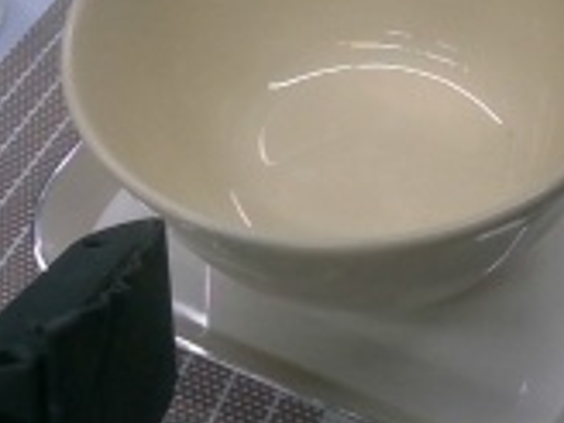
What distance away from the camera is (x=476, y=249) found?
0.131 m

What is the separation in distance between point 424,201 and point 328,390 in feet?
0.190

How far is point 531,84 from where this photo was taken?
0.623 ft

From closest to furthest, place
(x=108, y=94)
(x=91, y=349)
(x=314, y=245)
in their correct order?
(x=91, y=349)
(x=314, y=245)
(x=108, y=94)

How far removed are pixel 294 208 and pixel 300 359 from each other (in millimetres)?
43

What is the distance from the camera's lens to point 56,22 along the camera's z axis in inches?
10.61

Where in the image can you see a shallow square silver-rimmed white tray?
(527, 366)

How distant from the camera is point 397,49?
21.4cm

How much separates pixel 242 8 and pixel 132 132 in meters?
0.055

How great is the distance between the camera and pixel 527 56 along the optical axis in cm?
19.0

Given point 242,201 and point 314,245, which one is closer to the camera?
point 314,245

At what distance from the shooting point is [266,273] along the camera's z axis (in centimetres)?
14.1

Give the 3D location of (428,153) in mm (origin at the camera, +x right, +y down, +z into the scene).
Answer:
(42, -17, 209)

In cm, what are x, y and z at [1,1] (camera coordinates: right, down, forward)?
(-9.9, -7.5, 27.8)

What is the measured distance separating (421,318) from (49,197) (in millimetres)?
102

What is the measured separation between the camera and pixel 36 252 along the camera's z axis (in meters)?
0.202

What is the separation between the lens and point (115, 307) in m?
0.081

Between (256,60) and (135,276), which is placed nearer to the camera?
(135,276)

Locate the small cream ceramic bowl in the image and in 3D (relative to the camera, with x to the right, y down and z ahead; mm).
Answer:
(359,56), at (23, -45, 215)
